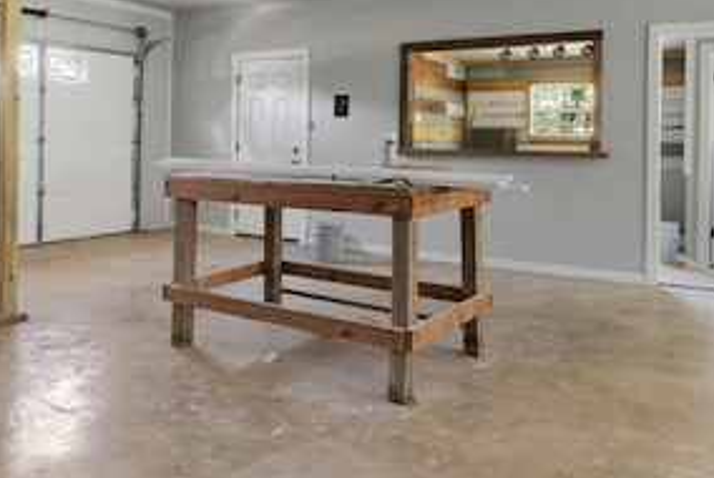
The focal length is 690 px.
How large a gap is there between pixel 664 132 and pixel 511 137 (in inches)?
74.4

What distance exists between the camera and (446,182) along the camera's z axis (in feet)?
10.4

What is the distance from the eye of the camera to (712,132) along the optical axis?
6.35 metres

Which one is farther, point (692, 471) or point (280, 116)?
point (280, 116)

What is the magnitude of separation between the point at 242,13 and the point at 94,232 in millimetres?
2928

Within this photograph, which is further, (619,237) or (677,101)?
(677,101)

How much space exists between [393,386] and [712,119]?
4880 mm

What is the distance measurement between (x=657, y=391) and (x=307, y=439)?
166 cm

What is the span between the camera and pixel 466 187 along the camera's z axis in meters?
3.31

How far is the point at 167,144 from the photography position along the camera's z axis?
8.36 meters

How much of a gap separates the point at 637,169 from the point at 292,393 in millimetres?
3722

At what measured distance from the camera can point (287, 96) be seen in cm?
735

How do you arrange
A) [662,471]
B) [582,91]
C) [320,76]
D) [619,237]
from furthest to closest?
[582,91]
[320,76]
[619,237]
[662,471]

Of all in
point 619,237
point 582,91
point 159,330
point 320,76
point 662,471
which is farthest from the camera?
point 582,91

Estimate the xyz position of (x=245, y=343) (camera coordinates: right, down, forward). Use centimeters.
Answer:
(-60, 54, 388)

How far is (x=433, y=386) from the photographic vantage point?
327 centimetres

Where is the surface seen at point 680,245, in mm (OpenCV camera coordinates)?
(3511, 33, 7478)

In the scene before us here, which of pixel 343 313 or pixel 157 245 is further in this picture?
pixel 157 245

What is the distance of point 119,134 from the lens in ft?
25.5

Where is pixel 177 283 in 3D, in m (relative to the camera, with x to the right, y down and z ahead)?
(-0.97, 0.21, 3.81)

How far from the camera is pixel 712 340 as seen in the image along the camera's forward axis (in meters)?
4.09

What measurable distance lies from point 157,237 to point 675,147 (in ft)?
19.6

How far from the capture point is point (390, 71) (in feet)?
21.8
